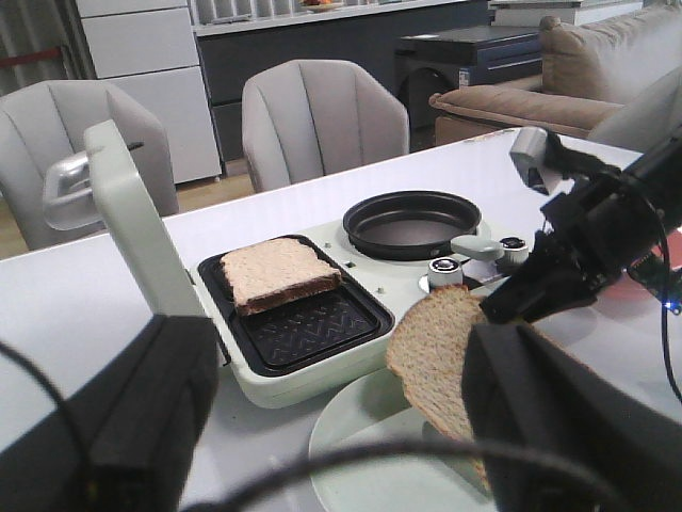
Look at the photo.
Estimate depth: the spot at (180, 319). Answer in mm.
About 107 millimetres from the camera.

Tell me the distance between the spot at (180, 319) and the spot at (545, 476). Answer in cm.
That's roughly 7.1 centimetres.

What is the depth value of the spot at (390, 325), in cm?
Roughly 46.2 centimetres.

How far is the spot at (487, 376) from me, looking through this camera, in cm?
Depth: 9.8 centimetres.

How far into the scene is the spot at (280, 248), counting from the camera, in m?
Estimated at 0.597 metres.

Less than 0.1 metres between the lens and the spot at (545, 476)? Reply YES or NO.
YES

